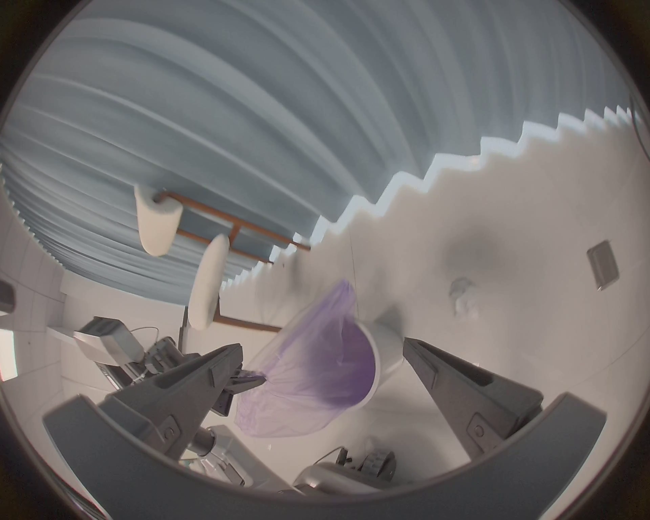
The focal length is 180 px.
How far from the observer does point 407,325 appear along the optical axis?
493mm

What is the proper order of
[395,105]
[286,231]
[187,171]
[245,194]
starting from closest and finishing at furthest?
[395,105]
[187,171]
[245,194]
[286,231]

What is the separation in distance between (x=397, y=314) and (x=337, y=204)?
50.6 cm

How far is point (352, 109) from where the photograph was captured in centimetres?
41.9

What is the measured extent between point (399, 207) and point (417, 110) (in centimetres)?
35.2

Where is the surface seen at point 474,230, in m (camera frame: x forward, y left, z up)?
(0.433, -0.461, 0.092)

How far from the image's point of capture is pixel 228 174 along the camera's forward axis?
1.858ft

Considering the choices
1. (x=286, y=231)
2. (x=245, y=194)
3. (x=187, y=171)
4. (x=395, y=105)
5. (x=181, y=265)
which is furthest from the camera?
(x=181, y=265)

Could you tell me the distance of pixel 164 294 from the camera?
2213mm

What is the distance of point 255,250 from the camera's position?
3.493 ft

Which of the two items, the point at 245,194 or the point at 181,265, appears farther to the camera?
the point at 181,265

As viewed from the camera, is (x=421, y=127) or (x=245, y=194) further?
(x=245, y=194)

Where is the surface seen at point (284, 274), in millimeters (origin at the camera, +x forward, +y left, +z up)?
(1030, 237, -81)

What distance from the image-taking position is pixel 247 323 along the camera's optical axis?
1.930 feet

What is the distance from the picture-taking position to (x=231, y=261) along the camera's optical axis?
1.148 metres

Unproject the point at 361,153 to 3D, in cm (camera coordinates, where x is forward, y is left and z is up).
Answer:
(52.7, -12.5, 35.8)

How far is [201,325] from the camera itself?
48.0 cm

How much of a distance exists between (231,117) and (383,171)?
552mm

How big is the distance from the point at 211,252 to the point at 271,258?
56.3cm

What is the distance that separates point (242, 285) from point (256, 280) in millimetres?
239

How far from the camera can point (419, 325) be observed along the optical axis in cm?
46.9

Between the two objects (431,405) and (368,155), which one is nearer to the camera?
(431,405)

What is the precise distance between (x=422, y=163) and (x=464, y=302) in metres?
0.469
